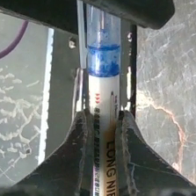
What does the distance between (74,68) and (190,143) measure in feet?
0.52

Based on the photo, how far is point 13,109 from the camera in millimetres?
474

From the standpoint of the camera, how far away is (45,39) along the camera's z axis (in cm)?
45.3

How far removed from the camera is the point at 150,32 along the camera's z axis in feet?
1.12

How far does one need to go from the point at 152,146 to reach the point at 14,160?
0.20 meters

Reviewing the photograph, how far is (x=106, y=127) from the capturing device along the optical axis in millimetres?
128

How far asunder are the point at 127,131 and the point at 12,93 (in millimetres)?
383

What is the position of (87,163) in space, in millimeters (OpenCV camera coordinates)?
(-3, 16, 97)

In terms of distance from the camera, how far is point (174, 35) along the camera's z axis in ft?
1.06

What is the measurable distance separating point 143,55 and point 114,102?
0.21m

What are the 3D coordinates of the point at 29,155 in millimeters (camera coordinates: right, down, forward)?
(-77, 64, 436)

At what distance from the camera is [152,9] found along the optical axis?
12.0 centimetres

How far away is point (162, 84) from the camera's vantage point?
0.33 meters

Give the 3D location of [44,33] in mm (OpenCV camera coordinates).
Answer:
(-64, -77, 455)

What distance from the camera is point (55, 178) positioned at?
0.275 feet

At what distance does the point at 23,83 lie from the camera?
469 millimetres

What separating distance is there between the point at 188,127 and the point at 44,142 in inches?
7.04
